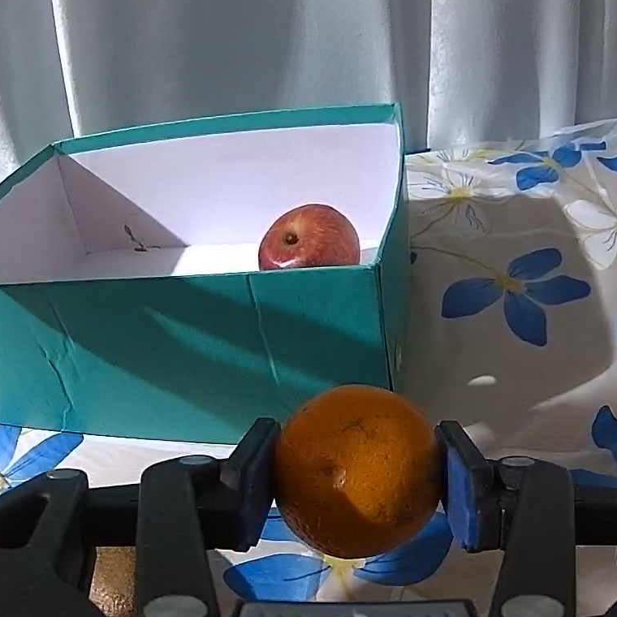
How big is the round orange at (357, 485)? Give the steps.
Physical span ≈ 3.7 cm
Edges: (354, 384), (360, 560)
Span in the image = sqrt((360 - 354)^2 + (560 - 384)^2) = 176 px
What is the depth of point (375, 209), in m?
0.449
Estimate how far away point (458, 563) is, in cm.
24.3
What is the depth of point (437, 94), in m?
0.566
